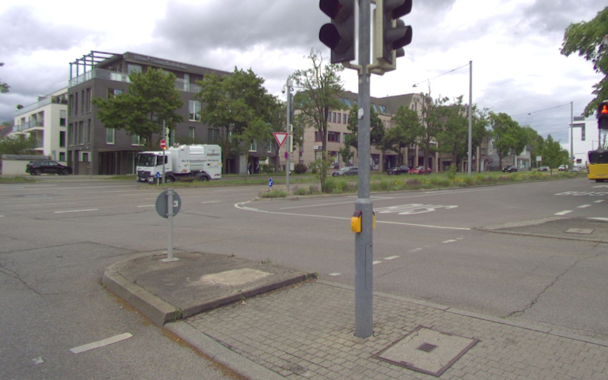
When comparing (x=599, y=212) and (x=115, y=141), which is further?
(x=115, y=141)

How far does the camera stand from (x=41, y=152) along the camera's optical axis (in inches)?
2186

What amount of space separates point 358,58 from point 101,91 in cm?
4258

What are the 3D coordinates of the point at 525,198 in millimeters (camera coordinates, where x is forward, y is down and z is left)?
(16622, 344, -8651)

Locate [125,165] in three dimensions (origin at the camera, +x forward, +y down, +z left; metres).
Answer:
(54.14, -2.86, 20.88)

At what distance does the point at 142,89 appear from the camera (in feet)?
139

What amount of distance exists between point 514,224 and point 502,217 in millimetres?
975

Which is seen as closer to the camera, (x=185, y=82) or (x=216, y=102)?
(x=216, y=102)

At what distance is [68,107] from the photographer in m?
64.1

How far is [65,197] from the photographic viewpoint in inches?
776

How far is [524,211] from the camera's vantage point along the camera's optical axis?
38.8 feet

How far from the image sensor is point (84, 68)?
174ft

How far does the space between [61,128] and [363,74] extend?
69.3m

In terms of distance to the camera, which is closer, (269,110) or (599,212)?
(599,212)

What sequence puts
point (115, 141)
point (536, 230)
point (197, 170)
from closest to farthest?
1. point (536, 230)
2. point (197, 170)
3. point (115, 141)

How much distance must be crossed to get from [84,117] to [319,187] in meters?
38.3

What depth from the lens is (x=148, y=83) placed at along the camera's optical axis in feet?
131

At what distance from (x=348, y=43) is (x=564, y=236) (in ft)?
22.5

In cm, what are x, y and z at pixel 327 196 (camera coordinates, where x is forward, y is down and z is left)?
(2056, 28, -112)

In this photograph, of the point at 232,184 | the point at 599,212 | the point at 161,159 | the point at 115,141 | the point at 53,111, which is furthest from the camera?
the point at 53,111

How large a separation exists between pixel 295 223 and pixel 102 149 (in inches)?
2160

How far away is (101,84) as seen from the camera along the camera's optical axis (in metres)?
50.6

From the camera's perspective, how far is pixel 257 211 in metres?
13.9
